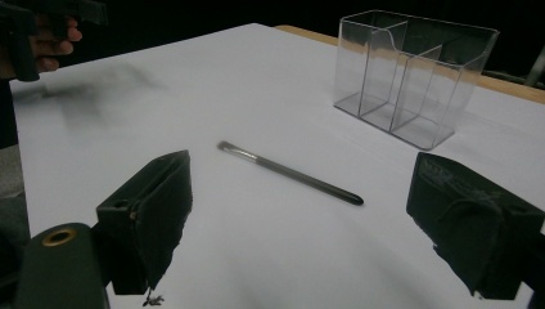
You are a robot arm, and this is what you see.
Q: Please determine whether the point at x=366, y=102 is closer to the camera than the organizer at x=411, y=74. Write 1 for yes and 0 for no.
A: 0
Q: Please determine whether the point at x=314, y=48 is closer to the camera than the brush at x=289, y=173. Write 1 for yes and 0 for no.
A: 0
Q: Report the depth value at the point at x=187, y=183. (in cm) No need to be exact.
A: 8 cm, roughly.
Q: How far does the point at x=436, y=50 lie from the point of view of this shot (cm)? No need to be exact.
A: Close to 26 cm.
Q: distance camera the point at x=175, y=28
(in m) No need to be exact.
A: 1.13 m from the camera.
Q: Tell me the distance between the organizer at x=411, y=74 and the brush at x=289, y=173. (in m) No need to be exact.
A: approx 0.14 m
